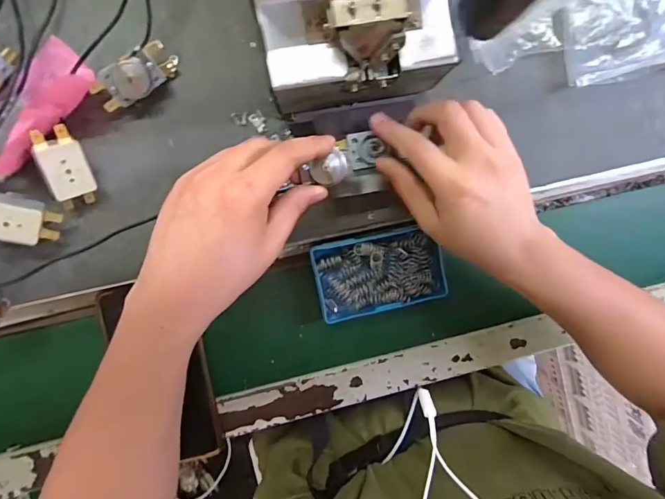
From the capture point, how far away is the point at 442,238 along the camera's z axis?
0.313m

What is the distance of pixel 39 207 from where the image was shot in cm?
33.2

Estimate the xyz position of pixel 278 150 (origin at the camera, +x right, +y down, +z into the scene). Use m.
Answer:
(-0.032, -0.061, 0.275)

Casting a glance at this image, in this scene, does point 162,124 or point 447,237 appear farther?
point 162,124

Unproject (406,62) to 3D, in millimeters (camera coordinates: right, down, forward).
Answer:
(49, -122, 281)

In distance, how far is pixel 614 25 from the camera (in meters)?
0.330

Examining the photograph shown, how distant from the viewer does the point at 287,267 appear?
40.6cm

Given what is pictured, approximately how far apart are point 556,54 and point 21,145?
0.411 metres

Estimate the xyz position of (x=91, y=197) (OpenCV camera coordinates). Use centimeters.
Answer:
(-18.4, -4.0, 35.4)

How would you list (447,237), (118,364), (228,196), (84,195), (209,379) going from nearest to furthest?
(228,196) → (118,364) → (447,237) → (84,195) → (209,379)

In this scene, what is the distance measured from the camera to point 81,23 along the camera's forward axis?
1.141 ft

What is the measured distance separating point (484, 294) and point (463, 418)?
4.78 inches

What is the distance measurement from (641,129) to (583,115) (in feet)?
0.185

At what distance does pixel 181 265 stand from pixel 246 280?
4.0 cm

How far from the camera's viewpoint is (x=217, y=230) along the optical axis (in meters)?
0.257

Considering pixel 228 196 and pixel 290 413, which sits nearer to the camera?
pixel 228 196

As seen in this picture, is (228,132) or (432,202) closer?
(432,202)

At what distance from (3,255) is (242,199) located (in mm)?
219

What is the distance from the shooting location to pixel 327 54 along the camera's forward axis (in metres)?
0.286

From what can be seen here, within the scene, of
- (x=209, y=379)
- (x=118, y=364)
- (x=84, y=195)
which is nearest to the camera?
(x=118, y=364)

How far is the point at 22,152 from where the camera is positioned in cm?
32.2

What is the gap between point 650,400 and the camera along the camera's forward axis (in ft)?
1.051
